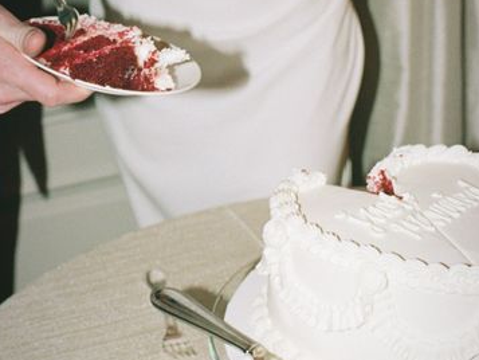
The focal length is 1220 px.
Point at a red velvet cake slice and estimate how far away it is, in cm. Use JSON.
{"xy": [110, 55], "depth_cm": 115.2}
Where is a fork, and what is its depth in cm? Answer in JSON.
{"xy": [172, 327], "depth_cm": 106.3}
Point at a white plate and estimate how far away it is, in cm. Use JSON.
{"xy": [177, 73], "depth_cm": 116.7}
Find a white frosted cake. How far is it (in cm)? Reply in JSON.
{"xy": [412, 282], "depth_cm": 91.2}
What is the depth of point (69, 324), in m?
1.083
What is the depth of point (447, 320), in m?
0.918
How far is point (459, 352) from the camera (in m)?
0.918
